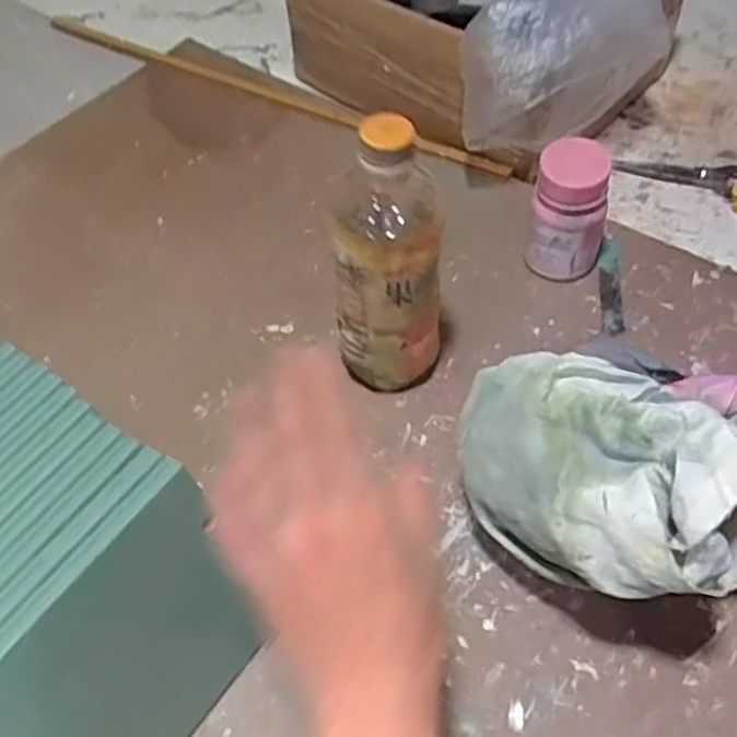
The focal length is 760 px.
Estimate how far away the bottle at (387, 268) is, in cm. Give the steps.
Edges: (387, 112), (387, 391)
Actual size ≈ 18.1 cm
Apparent size = 391 − 112 = 279 px
Depth = focal length × actual size / apparent size = 760 × 18.1 / 279 = 49.3 cm
